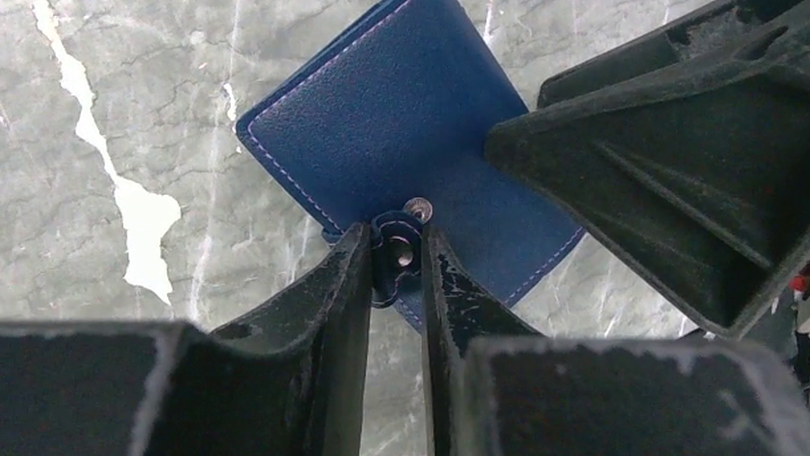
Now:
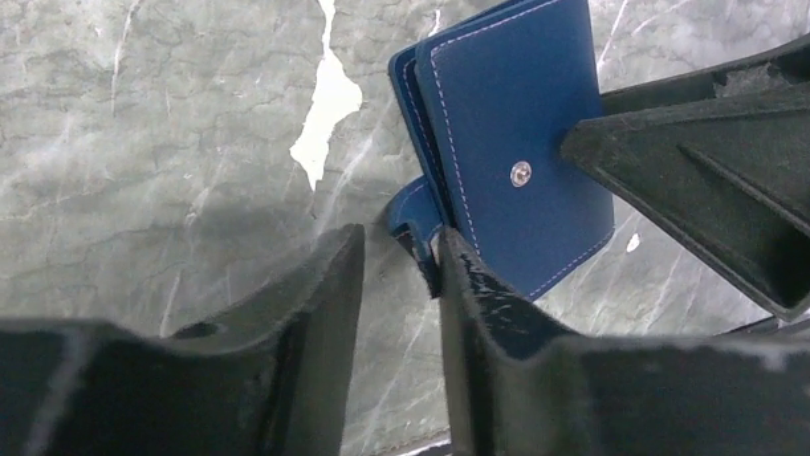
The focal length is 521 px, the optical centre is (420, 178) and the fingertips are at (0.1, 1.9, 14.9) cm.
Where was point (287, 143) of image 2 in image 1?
[118, 274]
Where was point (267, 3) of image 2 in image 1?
[29, 164]
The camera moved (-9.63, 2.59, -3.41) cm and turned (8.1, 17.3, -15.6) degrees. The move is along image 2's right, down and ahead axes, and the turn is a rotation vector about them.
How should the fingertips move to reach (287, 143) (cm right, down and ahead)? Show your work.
Match in image 1: (118, 274)
Lens distortion: small
Without the rotation = (118, 274) rotated by (-8.1, -17.3, 15.6) degrees = (-194, 252)
Disparity in x = -194 − 287 = -481 px
Pixels from centre = -194 − 420 = -614 px
Depth = (focal length × move right − pixels from centre × move ahead) ÷ disparity = (521 × (-9.63) − (-614) × (-3.41)) ÷ (-481) = (-5017.23 − 2093.74) ÷ (-481) = -7110.97 ÷ (-481) = 14.8 cm
Right of the camera = (x − centre x) × depth ÷ focal length = (287 − 420) × 14.8 ÷ 521 = -3.8 cm
Down from the camera = (y − centre y) × depth ÷ focal length = (143 − 178) × 14.8 ÷ 521 = -1.0 cm
Offset = (right, down, depth) − fingertips = (-3.8, -1.0, 14.8) − (0.1, 1.9, 14.9) = (-3.9, -2.9, -0.1) cm
Is that point where the fingertips would close? no
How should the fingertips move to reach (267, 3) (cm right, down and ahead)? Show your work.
Match in image 1: (29, 164)
Lens distortion: small
Without the rotation = (29, 164) rotated by (-8.1, -17.3, 15.6) degrees = (-276, 78)
Disparity in x = -276 − 267 = -543 px
Pixels from centre = -276 − 420 = -696 px
Depth = (focal length × move right − pixels from centre × move ahead) ÷ disparity = (521 × (-9.63) − (-696) × (-3.41)) ÷ (-543) = (-5017.23 − 2373.36) ÷ (-543) = -7390.59 ÷ (-543) = 13.6 cm
Right of the camera = (x − centre x) × depth ÷ focal length = (267 − 420) × 13.6 ÷ 521 = -4.0 cm
Down from the camera = (y − centre y) × depth ÷ focal length = (3 − 178) × 13.6 ÷ 521 = -4.6 cm
Offset = (right, down, depth) − fingertips = (-4.0, -4.6, 13.6) − (0.1, 1.9, 14.9) = (-4.1, -6.5, -1.3) cm
Is that point where the fingertips would close? no
